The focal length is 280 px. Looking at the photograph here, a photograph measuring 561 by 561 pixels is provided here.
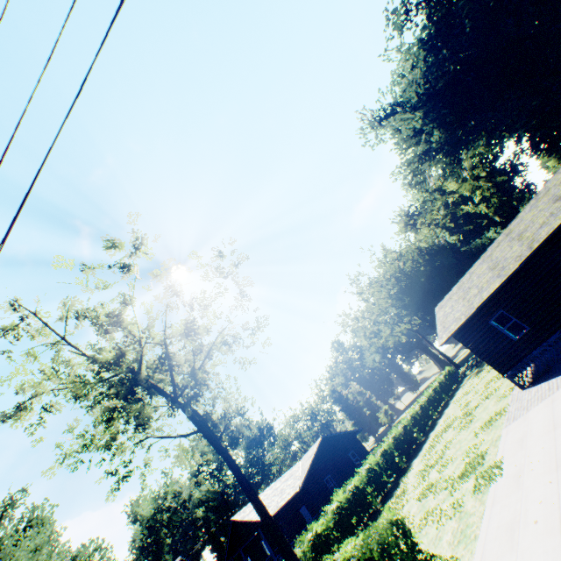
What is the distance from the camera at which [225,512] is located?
251 feet

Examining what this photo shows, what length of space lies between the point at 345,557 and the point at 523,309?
15.1 metres

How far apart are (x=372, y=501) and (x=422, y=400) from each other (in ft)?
52.6

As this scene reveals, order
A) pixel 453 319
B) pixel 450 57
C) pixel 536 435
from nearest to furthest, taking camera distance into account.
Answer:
pixel 536 435
pixel 453 319
pixel 450 57

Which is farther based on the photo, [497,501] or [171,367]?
[171,367]

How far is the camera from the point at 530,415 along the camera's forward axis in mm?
12422

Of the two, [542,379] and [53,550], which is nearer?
[542,379]

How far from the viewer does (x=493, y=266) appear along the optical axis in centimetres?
1748

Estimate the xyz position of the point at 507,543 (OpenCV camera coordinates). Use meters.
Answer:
(5.92, 6.89, 7.33)

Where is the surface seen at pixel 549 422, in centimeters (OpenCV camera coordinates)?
(1024, 539, 1069)

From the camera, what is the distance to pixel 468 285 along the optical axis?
769 inches

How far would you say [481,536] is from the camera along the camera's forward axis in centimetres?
843

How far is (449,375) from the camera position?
139 feet

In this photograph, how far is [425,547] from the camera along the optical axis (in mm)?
10547

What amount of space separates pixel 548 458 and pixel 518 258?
10.3 metres

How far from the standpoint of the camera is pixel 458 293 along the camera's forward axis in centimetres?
2033

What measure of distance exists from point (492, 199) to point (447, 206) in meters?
11.1

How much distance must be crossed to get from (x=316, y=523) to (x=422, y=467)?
326 inches

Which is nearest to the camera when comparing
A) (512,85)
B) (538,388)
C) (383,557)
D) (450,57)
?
(383,557)

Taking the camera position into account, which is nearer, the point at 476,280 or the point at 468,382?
the point at 476,280

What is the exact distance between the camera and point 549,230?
45.9 feet

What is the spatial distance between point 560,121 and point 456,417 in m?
42.2

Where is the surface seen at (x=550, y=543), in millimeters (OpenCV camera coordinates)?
(6052, 5875, 6277)
